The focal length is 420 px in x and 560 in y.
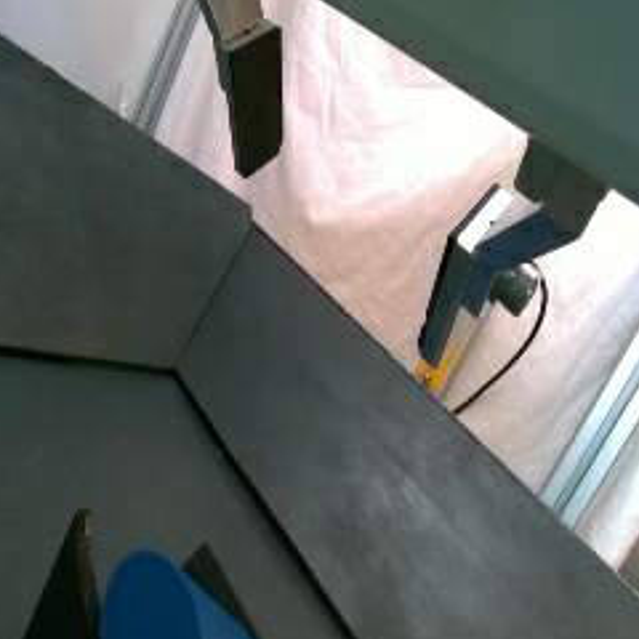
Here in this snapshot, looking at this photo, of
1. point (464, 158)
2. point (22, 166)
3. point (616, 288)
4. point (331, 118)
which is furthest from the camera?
point (331, 118)

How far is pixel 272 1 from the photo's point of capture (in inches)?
30.15

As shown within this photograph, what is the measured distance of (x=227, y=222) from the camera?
0.581 m

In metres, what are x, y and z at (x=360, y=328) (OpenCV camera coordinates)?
(0.051, 0.009, 0.518)

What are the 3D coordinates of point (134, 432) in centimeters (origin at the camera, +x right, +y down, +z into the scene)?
(-16.6, 7.6, 36.8)

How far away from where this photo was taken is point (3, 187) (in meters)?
0.341

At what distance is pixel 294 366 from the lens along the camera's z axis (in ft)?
1.584

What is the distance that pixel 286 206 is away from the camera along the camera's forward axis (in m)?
0.693

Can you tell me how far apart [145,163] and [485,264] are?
17.76 inches

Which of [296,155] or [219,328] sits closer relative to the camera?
[219,328]

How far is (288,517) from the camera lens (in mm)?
386

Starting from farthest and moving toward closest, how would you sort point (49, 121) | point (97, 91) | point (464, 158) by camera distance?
point (97, 91), point (464, 158), point (49, 121)

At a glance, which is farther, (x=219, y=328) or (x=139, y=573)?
(x=219, y=328)

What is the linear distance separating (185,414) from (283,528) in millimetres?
143

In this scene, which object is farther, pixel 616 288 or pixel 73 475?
pixel 616 288

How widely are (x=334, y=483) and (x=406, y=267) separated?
0.271 m

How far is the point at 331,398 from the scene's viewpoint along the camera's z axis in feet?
1.511

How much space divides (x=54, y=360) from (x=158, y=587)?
0.278 meters

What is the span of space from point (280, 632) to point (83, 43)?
926mm

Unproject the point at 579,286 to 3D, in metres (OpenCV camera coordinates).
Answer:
(0.310, -0.030, 0.500)

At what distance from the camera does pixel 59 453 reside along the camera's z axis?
29.7 centimetres

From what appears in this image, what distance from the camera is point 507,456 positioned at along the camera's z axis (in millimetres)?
508

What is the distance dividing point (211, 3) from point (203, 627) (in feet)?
0.528
